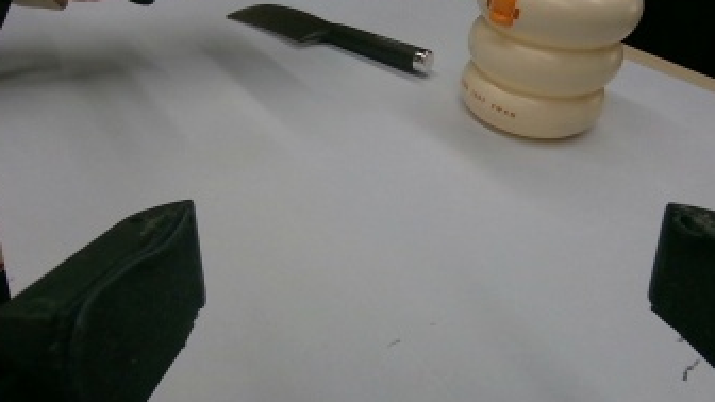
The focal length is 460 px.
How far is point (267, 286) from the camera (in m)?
0.208
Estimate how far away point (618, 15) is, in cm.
26.2
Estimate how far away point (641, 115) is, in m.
0.358
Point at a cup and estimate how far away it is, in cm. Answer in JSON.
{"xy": [560, 5], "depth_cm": 25.8}
